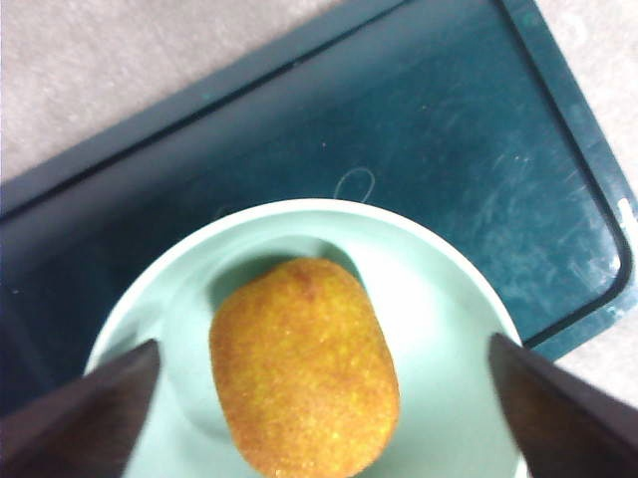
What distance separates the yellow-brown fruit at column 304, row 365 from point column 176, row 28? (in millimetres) 139 mm.
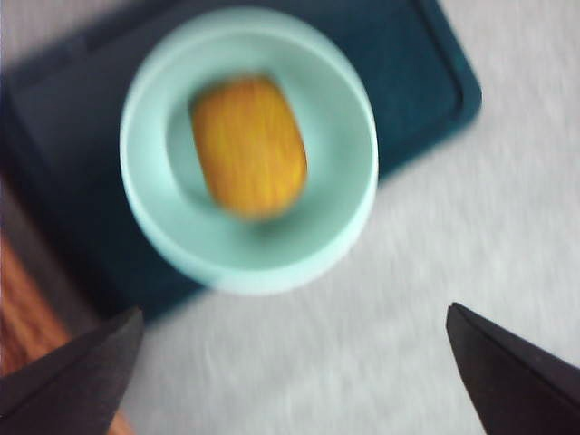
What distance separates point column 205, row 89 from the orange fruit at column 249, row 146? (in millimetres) 43 mm.
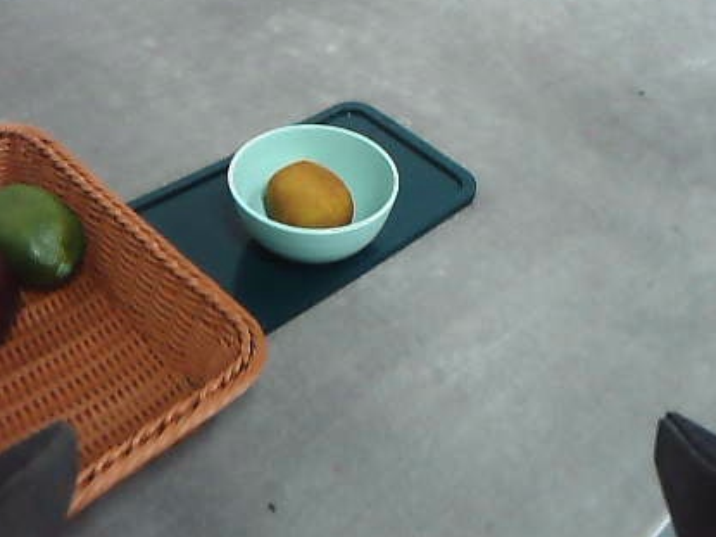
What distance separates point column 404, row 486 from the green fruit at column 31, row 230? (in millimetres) 276 mm.
